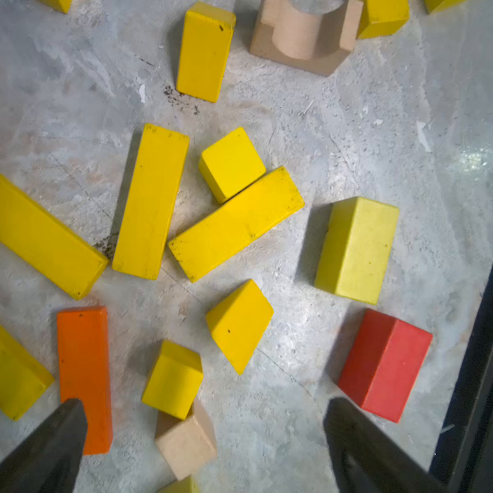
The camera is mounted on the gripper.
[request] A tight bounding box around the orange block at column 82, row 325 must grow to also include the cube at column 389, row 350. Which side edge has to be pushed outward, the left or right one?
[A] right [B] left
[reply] [A] right
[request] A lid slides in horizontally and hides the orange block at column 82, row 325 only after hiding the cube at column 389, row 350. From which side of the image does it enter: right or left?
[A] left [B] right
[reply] [B] right
